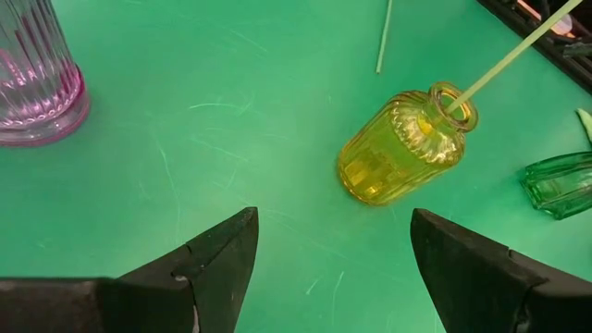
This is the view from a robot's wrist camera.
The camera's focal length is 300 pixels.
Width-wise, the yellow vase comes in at 55 mm.
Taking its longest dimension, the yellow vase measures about 105 mm.
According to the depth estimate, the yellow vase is 186 mm from the camera.
